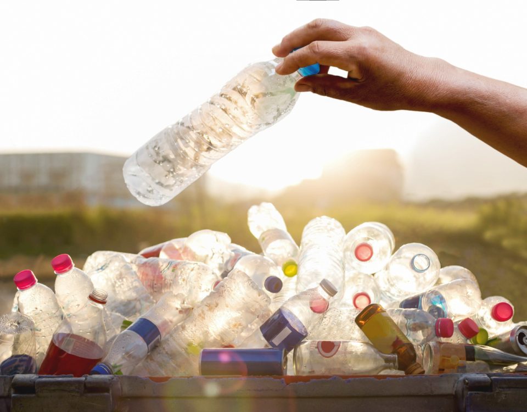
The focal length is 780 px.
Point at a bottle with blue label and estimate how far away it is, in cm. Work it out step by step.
Location: (142, 335)
Opposite edges: (90, 374), (184, 297)
Span in pixels = sqrt((184 - 90)^2 + (374 - 297)^2) = 122 px
Real span ≈ 17.0 cm
Distance = focal length * real span / span in pixels = 780 * 17.0 / 122 = 108.7 cm
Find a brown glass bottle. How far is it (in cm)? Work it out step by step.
Location: (388, 338)
Opposite edges: (363, 309), (420, 373)
Span in pixels = sqrt((420 - 363)^2 + (373 - 309)^2) = 86 px
Real span ≈ 12.0 cm
Distance = focal length * real span / span in pixels = 780 * 12.0 / 86 = 108.8 cm
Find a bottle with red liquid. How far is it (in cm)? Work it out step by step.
Location: (78, 339)
Opposite edges: (57, 373), (106, 293)
Span in pixels = sqrt((106 - 57)^2 + (373 - 293)^2) = 94 px
Real span ≈ 13.0 cm
Distance = focal length * real span / span in pixels = 780 * 13.0 / 94 = 107.9 cm
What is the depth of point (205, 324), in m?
1.16
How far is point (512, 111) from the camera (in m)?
1.09
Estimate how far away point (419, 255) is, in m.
1.35
